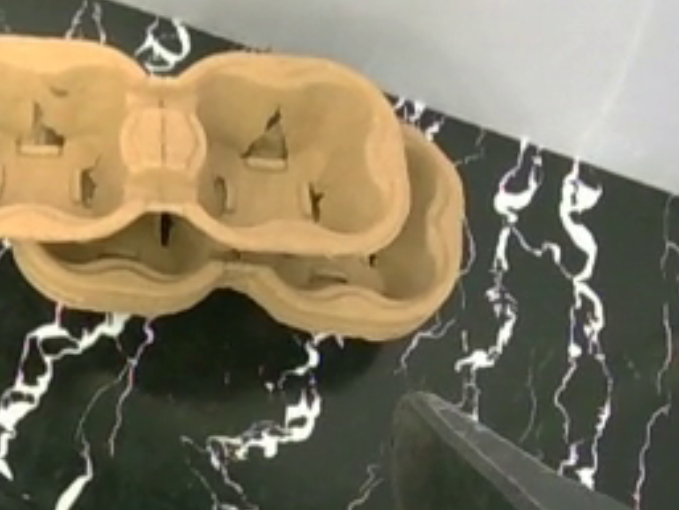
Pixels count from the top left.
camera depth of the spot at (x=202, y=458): 505 mm
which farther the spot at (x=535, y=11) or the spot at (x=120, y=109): the spot at (x=535, y=11)
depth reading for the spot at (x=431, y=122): 624 mm
